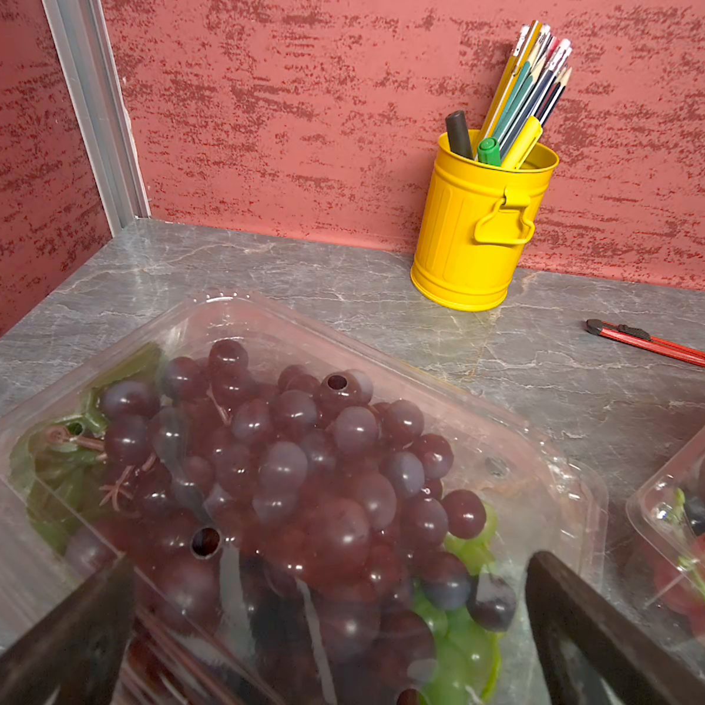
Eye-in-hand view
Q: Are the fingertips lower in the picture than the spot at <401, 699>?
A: No.
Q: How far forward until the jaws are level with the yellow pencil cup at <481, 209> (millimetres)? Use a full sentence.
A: The forward offset of the yellow pencil cup at <481, 209> from the gripper's fingertips along the gripper's pointing direction is 247 mm.
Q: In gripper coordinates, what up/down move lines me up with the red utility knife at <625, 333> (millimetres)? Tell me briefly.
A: You'd move 49 mm down.
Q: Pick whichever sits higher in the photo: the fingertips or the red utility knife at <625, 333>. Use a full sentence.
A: The red utility knife at <625, 333> is higher in the photo.
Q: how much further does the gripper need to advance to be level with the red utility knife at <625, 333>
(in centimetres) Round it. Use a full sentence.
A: The axial distance from the jaws to the red utility knife at <625, 333> is 23 cm.
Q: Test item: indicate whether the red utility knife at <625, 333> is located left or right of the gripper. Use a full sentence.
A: Measured against the claw, the red utility knife at <625, 333> lies right.
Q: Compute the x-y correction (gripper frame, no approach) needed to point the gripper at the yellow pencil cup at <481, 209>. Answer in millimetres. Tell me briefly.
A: You'd move 113 mm to the right and 42 mm up.
